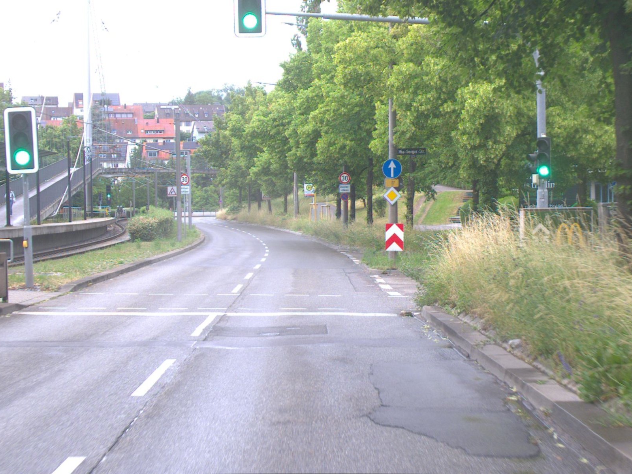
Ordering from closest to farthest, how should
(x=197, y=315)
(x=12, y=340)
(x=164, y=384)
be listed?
(x=164, y=384)
(x=12, y=340)
(x=197, y=315)

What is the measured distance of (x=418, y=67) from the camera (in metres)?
37.9

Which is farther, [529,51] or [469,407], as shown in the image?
[529,51]

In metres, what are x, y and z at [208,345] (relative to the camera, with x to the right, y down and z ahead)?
(-1.35, 1.36, 16.96)

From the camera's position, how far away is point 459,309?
66.8 feet

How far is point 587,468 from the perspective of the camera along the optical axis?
336 inches

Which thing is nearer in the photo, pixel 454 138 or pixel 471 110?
pixel 471 110

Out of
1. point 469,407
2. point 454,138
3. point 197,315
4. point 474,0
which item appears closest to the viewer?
point 469,407

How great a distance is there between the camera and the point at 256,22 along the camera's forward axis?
2740cm

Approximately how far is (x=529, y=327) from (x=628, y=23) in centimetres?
396

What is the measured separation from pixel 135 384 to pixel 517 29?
563 centimetres

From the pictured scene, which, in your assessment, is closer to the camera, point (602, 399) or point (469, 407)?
point (602, 399)

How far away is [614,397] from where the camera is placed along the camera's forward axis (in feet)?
32.5

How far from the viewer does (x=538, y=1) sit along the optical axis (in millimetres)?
14827

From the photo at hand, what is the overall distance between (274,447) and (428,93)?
2927 cm

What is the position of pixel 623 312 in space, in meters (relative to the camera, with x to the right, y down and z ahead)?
(2.22, 0.54, 9.76)

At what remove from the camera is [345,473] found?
836 cm

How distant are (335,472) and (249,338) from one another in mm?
10112

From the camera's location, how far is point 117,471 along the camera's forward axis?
8496 mm

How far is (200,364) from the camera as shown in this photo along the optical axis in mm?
14641

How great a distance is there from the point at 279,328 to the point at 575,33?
6334 millimetres

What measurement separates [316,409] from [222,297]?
16.0 metres

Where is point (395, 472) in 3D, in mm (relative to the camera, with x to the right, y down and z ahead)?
(499, 1458, 8443)
